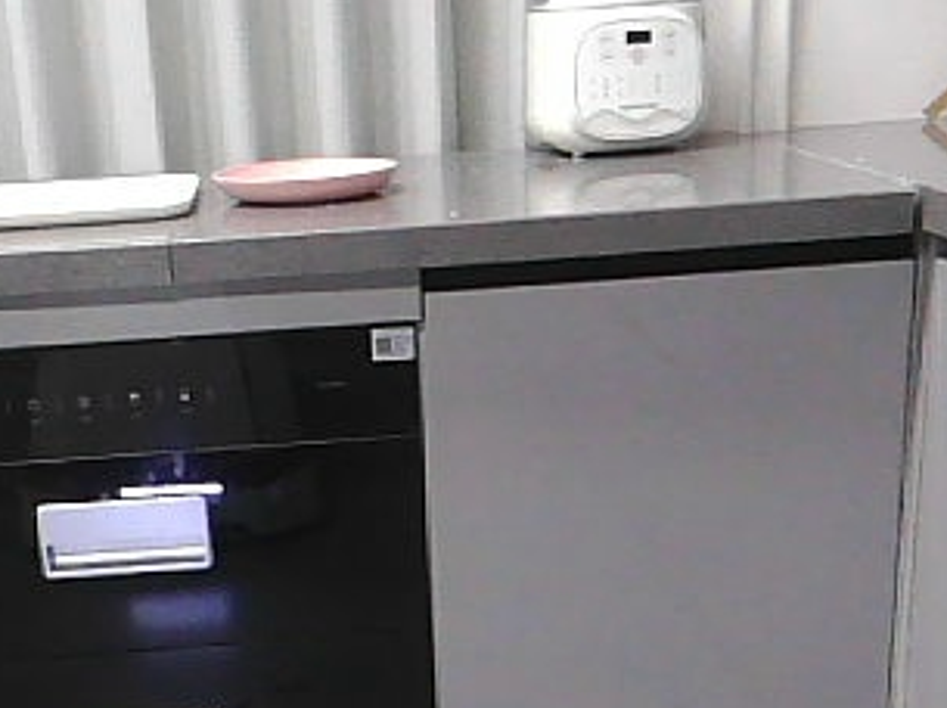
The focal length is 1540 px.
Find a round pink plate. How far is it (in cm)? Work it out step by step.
Pixel: (284, 181)
Edge pixels: (215, 181), (386, 181)
Size in the image = 386 − 215 = 171 px
Actual size ≈ 17.4 cm
Depth = focal length × actual size ÷ size in the image = 1540 × 17.4 ÷ 171 = 156.7 cm
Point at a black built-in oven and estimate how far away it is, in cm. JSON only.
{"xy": [131, 591], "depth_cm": 150.2}
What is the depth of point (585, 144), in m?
1.785
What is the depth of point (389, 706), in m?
1.557
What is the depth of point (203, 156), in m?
1.996
